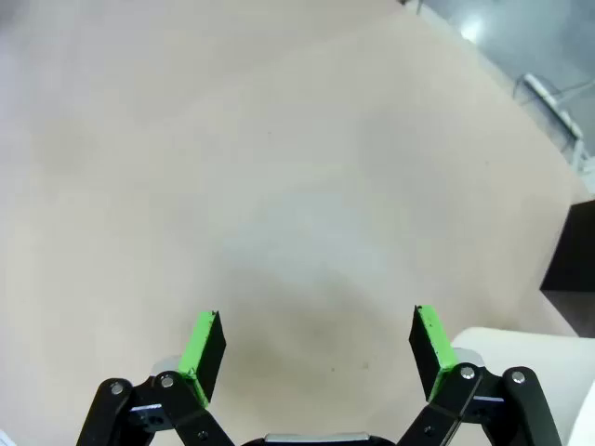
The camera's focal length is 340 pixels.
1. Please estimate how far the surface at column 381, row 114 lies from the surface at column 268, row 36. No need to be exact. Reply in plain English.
~124 mm
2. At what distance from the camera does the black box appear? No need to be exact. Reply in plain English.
Roughly 259 mm from the viewpoint.
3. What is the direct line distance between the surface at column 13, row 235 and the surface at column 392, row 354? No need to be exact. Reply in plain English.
347 mm or so.
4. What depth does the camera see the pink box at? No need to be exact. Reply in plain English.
I don't see the pink box anywhere in the frame.
